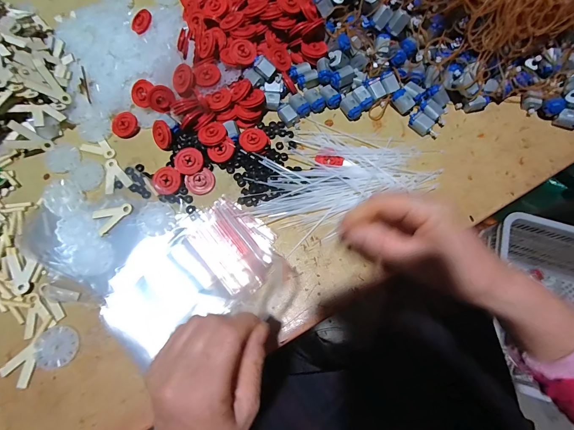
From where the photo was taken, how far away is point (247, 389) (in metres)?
0.215

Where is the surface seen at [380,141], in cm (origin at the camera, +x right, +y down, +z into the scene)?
(11.4, -9.0, 36.2)

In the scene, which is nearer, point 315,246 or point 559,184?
point 315,246

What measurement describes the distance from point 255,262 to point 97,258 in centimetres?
16.9

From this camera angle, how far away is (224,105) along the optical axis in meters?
0.362

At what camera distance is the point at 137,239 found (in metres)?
0.321

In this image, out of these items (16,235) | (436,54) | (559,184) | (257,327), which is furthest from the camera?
(559,184)

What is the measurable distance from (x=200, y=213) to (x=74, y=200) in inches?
5.79

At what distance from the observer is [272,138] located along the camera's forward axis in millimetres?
367

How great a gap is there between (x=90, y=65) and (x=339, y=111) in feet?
1.031

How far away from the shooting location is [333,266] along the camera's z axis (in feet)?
1.036

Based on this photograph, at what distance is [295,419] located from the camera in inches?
14.76

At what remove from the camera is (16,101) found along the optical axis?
345 millimetres

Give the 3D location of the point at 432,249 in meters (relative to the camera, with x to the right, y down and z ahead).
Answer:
(0.109, 0.026, 0.223)

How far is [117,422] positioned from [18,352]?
0.127 meters

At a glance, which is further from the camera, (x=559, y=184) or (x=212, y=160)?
(x=559, y=184)

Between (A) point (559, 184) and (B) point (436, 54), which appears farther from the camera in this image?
(A) point (559, 184)

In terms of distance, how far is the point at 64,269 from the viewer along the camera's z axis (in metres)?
0.315

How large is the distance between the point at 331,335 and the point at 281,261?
0.734 metres

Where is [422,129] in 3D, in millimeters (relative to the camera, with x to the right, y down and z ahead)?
(163, -103, 355)

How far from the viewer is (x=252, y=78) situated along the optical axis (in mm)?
364

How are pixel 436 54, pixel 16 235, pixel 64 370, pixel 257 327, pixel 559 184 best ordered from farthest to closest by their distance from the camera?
pixel 559 184 → pixel 436 54 → pixel 16 235 → pixel 64 370 → pixel 257 327

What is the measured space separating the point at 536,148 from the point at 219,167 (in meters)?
0.376
